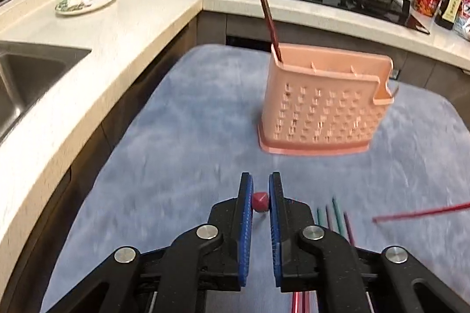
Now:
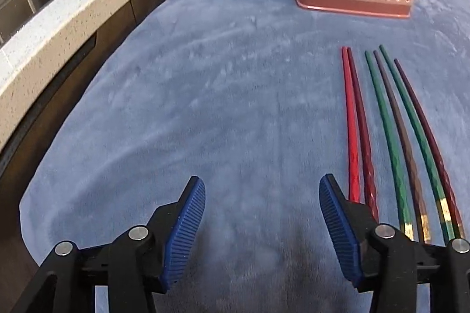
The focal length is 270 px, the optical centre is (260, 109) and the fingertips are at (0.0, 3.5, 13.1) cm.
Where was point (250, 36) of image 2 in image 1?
[214, 192]
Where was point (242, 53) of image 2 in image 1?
[206, 214]
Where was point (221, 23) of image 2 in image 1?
[187, 171]
